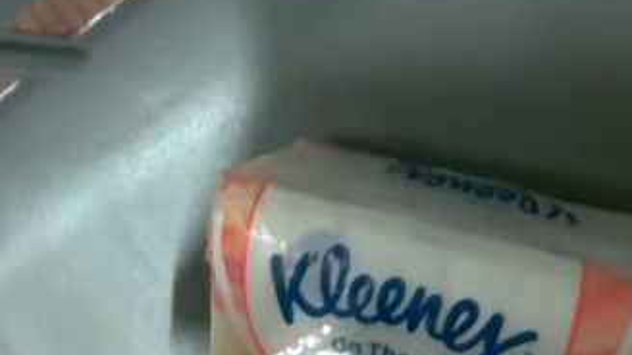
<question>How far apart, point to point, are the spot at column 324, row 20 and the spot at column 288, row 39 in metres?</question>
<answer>0.006 meters</answer>
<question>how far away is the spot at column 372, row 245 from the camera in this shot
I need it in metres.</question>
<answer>0.067 meters</answer>
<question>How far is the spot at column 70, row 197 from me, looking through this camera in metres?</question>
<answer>0.114 meters</answer>
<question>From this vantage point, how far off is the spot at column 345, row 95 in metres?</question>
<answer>0.096 meters</answer>
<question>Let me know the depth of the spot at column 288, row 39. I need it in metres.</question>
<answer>0.096 meters</answer>
